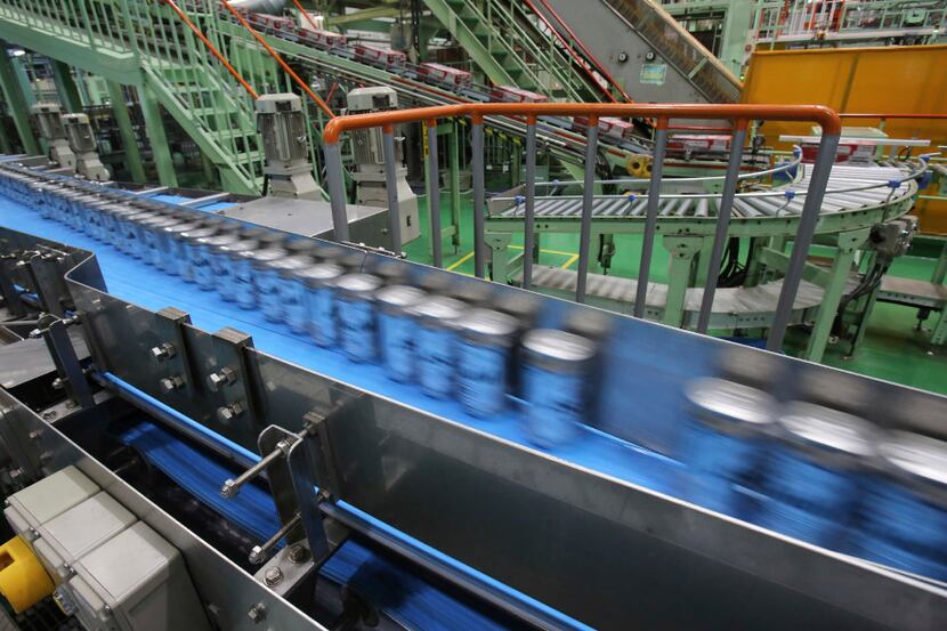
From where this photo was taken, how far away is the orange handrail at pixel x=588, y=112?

approx. 196 centimeters

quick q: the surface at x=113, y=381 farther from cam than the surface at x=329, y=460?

yes

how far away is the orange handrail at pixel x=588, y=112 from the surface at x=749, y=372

approx. 112 centimeters

